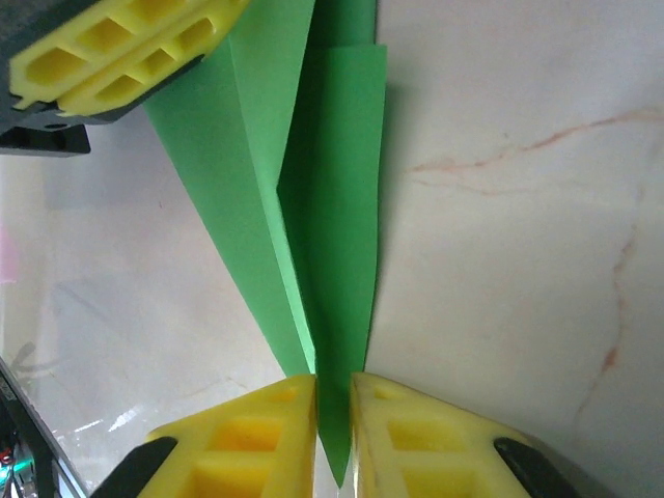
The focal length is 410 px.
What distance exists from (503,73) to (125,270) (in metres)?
0.159

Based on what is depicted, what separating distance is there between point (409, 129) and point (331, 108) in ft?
0.056

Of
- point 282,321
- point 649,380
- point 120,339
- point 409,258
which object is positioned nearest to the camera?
point 649,380

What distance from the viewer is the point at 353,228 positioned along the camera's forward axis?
0.085 m

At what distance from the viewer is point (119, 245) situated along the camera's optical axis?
169 mm

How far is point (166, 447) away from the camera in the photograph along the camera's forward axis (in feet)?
0.201

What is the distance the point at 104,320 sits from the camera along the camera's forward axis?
192mm

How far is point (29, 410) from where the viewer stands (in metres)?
0.325

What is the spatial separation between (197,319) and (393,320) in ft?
0.258

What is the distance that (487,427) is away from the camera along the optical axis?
0.067 meters

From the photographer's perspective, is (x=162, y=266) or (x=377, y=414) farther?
(x=162, y=266)

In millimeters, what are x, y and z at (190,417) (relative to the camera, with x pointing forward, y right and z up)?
(71, -25, -30)

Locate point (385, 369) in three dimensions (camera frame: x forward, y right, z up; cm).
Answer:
(8.8, 1.2, -2.6)

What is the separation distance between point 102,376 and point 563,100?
8.90 inches

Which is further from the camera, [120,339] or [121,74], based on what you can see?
[120,339]

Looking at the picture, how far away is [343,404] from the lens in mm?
94

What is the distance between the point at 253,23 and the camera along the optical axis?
0.296 ft

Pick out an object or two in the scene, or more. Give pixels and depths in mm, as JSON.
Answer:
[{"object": "paper plane", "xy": [332, 208], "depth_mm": 87}]
